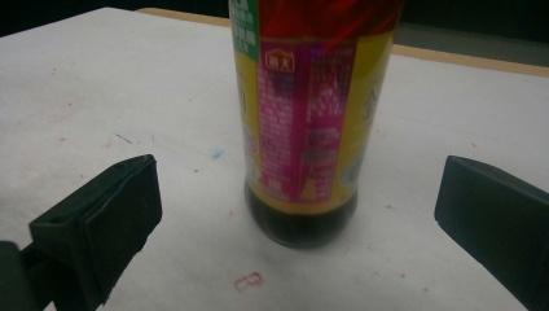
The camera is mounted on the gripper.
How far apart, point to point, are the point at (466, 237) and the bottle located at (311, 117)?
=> Best guess: 6.1 centimeters.
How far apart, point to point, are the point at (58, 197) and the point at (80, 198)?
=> Best guess: 16.6 centimeters.
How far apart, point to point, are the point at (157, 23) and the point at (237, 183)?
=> Best guess: 40.7 centimeters.
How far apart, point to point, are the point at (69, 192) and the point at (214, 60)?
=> Best guess: 23.5 centimeters.
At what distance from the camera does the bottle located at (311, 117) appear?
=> 10.6 centimeters, roughly.
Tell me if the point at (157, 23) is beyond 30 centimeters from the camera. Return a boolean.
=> true
